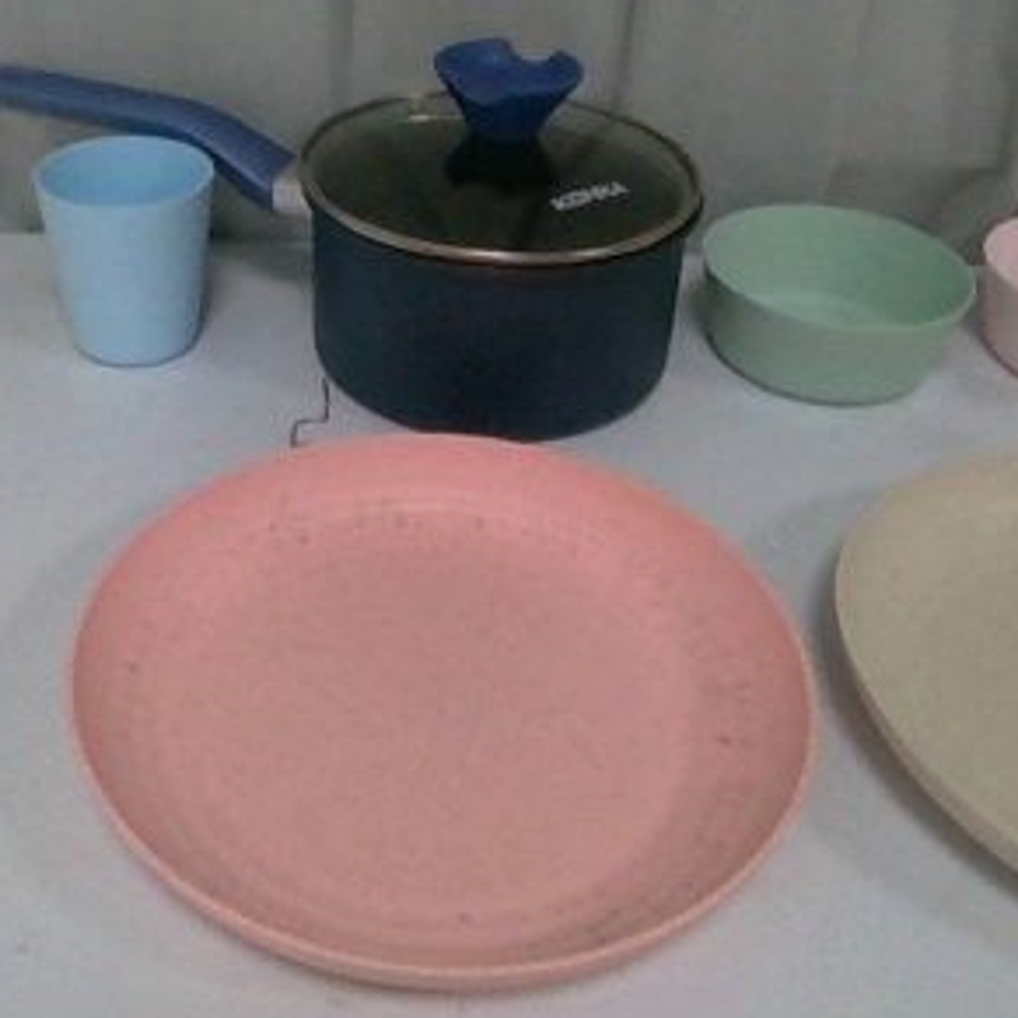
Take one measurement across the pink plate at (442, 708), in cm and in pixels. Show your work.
Physical size ≈ 22.2 cm
Opposite edges: (75, 711), (813, 711)
Apparent size = 813 - 75 = 738 px
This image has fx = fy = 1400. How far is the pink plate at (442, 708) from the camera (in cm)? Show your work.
Depth = focal length · physical size / apparent size = 1400 · 22.2 / 738 = 42.1 cm
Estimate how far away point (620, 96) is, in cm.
65.8
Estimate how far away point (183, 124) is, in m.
0.632
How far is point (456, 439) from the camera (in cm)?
53.5
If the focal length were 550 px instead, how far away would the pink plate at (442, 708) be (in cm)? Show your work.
Depth = focal length · physical size / apparent size = 550 · 22.2 / 738 = 16.5 cm
